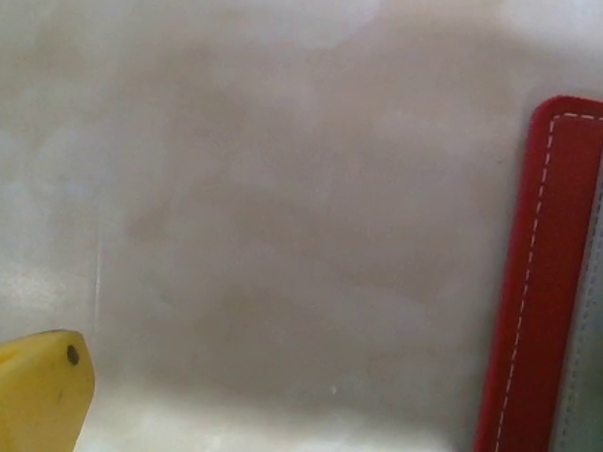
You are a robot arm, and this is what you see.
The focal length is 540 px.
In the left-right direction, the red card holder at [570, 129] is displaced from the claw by 4 cm to the right.
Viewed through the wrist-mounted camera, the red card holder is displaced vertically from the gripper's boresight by 4 cm up.
